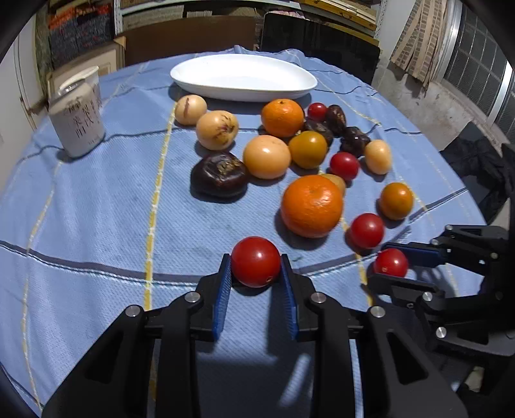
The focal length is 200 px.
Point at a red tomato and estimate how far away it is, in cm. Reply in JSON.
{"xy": [254, 257], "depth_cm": 10.4}
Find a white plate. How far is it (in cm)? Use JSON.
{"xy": [238, 77], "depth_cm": 31.2}
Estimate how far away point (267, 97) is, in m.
0.228
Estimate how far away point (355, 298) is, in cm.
12.1
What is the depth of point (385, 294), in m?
0.111
